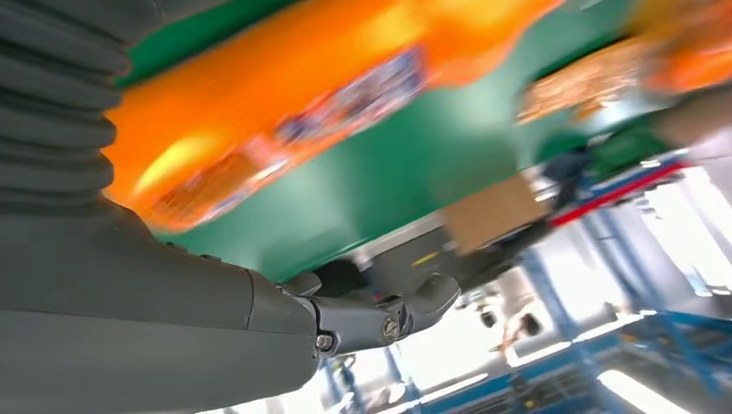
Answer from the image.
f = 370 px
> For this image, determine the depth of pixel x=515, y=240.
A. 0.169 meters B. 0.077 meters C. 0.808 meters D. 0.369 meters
C. 0.808 meters
